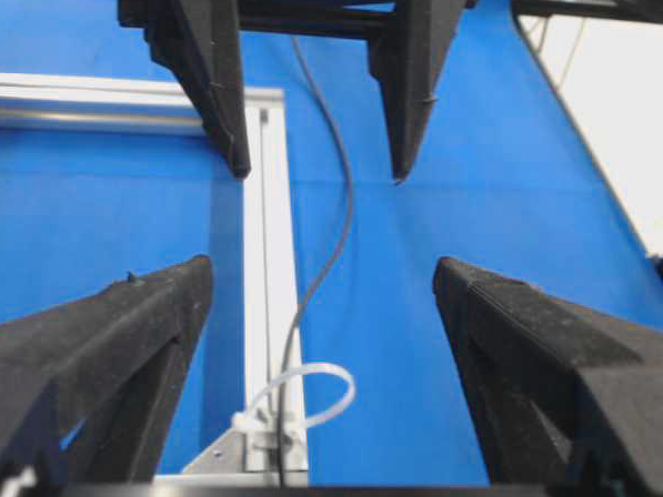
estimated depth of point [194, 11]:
0.162 m.
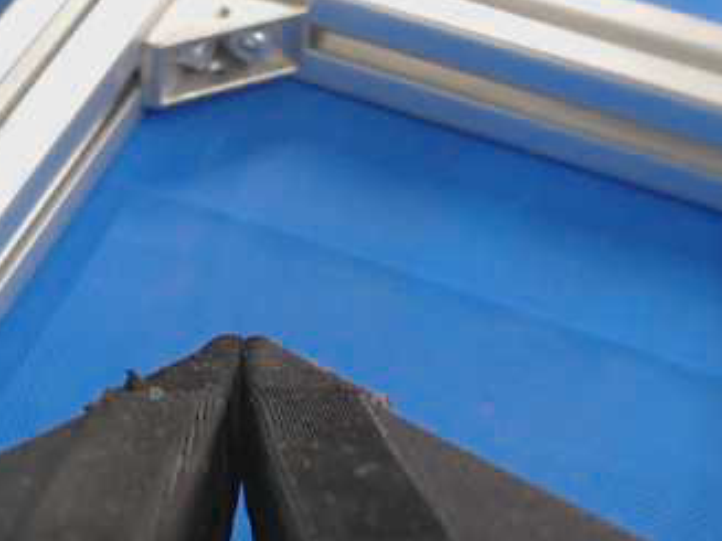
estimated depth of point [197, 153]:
0.316 m.
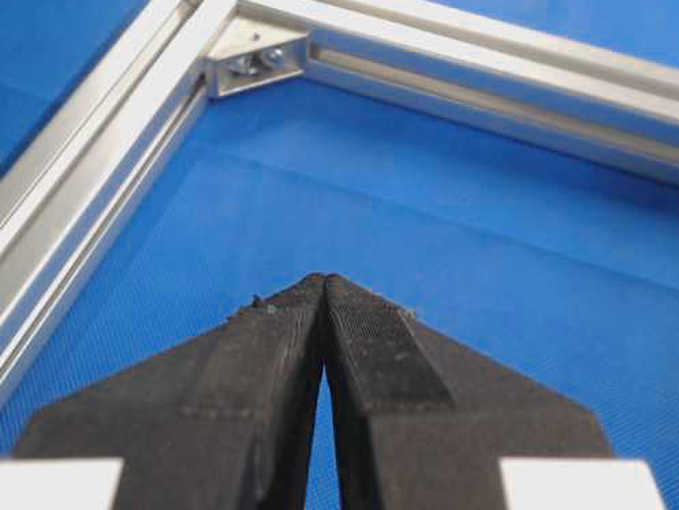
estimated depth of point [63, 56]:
0.334 m.
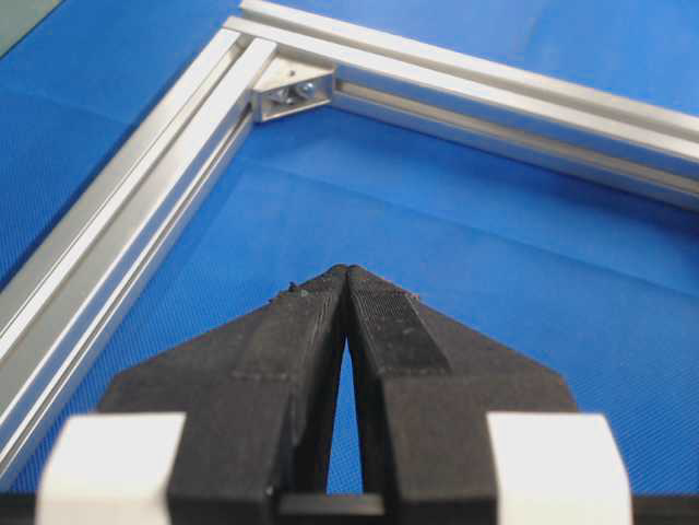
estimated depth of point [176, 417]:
0.070 m.
